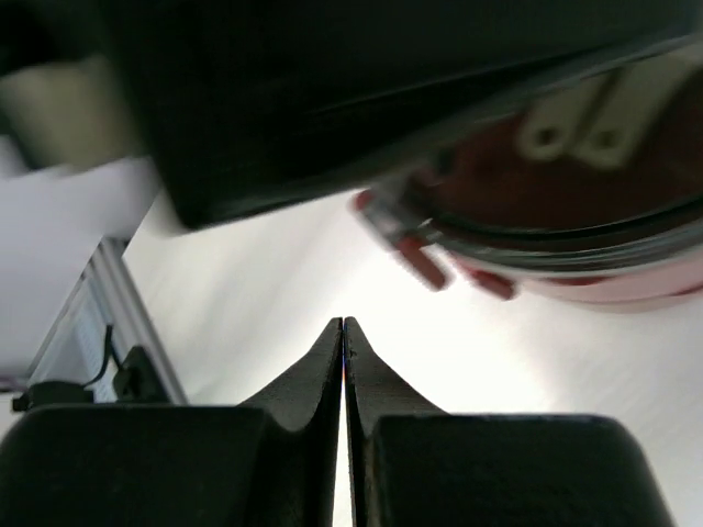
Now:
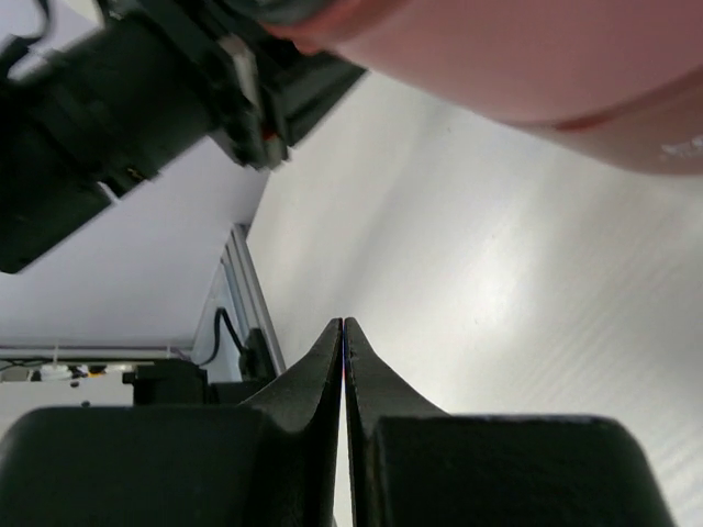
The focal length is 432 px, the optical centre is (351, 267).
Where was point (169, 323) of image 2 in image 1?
[2, 346]
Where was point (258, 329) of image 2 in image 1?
[141, 347]
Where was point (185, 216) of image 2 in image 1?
[47, 224]
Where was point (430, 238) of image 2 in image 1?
[349, 263]
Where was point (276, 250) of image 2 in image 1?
[168, 267]
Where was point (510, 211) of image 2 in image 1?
hidden
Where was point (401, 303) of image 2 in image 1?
[320, 317]
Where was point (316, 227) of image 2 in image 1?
[223, 247]
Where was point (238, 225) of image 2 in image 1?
[109, 239]
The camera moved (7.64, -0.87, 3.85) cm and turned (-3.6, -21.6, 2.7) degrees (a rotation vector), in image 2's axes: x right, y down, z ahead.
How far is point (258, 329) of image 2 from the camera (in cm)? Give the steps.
In image 1: (141, 347)
Lens distortion: small
With the camera's turn undone = (141, 347) rotated by (3.6, 21.6, -2.7) degrees = (322, 318)
Disparity in x = 322 - 258 = 64 px
Pixels from centre = 322 - 351 = -29 px
Depth = (focal length * move right - pixels from centre * move ahead) / disparity = (432 * 7.64 - (-29) * 3.85) / 64 = (3300.48 - (-111.65)) / 64 = 3412.13 / 64 = 53.3 cm
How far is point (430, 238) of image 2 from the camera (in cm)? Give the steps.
In image 1: (349, 263)
Lens distortion: small
With the camera's turn undone = (349, 263) rotated by (3.6, 21.6, -2.7) degrees = (519, 230)
Disparity in x = 519 - 430 = 89 px
Pixels from centre = 519 - 351 = 168 px
Depth = (focal length * move right - pixels from centre * move ahead) / disparity = (432 * 7.64 - 168 * 3.85) / 89 = (3300.48 - 646.8) / 89 = 2653.68 / 89 = 29.8 cm
